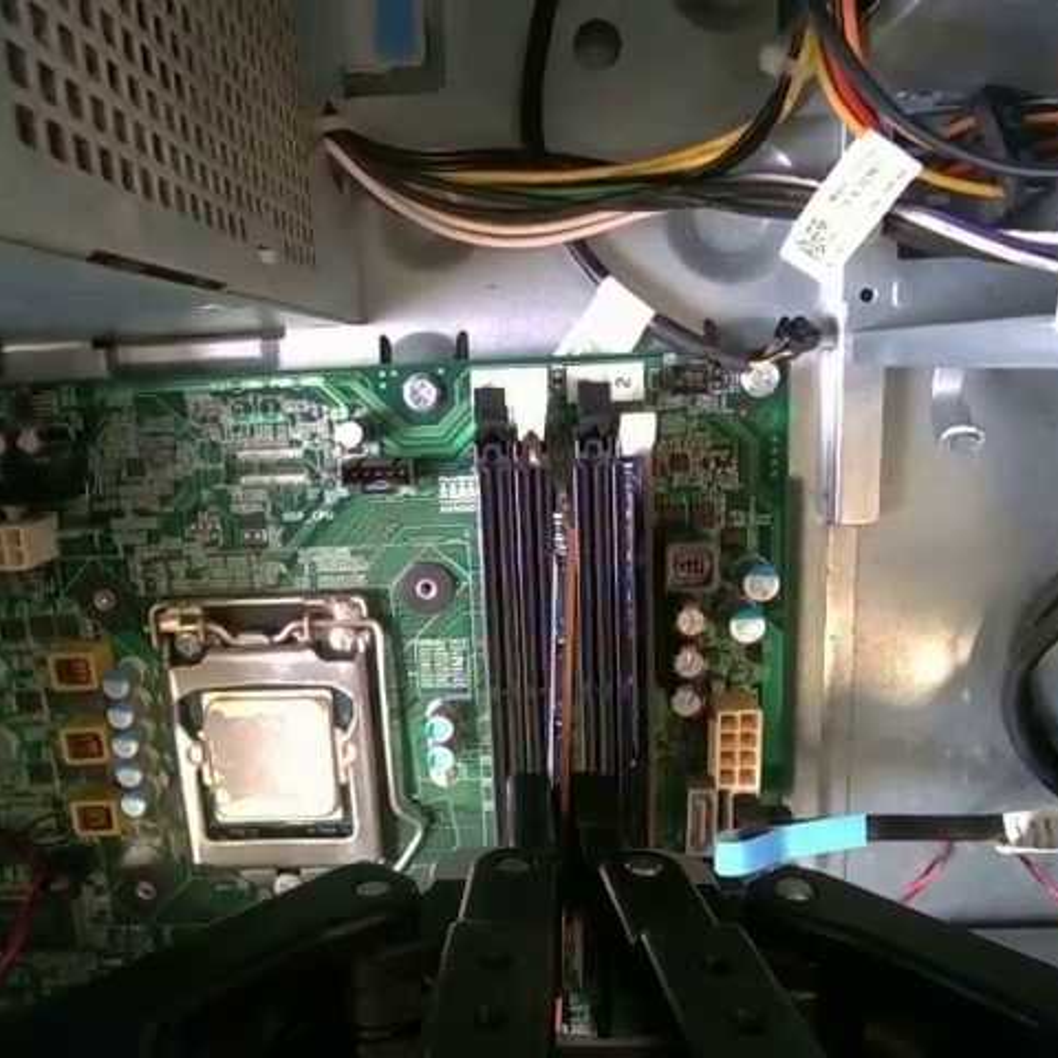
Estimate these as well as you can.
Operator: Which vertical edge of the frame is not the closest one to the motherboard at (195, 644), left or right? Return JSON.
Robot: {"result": "right"}
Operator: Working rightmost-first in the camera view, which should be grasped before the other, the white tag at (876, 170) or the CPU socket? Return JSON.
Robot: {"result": "the white tag"}
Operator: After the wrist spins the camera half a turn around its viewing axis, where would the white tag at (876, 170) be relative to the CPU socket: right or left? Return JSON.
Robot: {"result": "left"}
